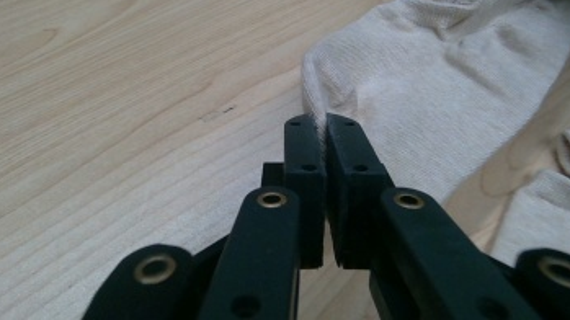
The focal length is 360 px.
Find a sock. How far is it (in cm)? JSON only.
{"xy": [438, 71], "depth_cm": 15.3}
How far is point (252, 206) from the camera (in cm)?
7.0
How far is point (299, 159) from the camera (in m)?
0.084
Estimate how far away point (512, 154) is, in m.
0.169
